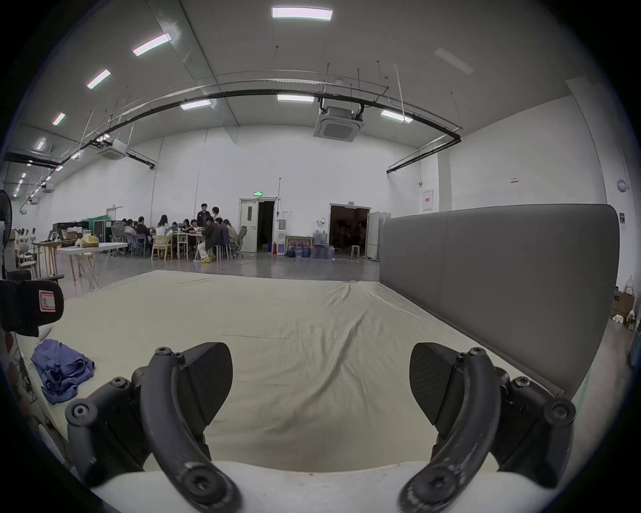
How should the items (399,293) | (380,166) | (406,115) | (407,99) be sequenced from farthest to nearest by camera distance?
(380,166) → (407,99) → (406,115) → (399,293)

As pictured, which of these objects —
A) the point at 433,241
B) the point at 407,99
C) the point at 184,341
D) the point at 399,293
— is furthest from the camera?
the point at 407,99

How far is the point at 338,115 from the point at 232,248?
4.624 metres

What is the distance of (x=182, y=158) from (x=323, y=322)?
9040 millimetres

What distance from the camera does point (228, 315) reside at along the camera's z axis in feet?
2.383

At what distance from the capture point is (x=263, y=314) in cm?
78.7

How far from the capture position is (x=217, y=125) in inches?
233.12

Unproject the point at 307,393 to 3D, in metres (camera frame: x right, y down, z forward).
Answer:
(-0.031, 0.318, 0.365)

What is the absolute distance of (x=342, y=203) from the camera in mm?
7306

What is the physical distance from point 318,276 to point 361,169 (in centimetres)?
541.1

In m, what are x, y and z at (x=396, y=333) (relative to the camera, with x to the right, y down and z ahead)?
(0.297, 0.300, 0.666)

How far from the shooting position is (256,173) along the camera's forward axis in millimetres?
6637

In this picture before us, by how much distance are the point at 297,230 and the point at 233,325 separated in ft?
21.915

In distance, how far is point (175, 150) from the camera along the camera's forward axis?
582.3 centimetres

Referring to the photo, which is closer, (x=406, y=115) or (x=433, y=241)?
(x=433, y=241)

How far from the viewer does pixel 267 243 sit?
7.376 meters

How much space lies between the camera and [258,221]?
704.9 cm

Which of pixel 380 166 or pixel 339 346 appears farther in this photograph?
pixel 380 166

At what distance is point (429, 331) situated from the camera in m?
0.665

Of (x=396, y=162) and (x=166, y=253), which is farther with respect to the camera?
(x=396, y=162)

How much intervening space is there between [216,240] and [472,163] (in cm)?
910.4

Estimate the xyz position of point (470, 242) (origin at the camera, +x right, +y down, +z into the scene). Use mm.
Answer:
(591, -55, 597)

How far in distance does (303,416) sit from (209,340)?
0.407m
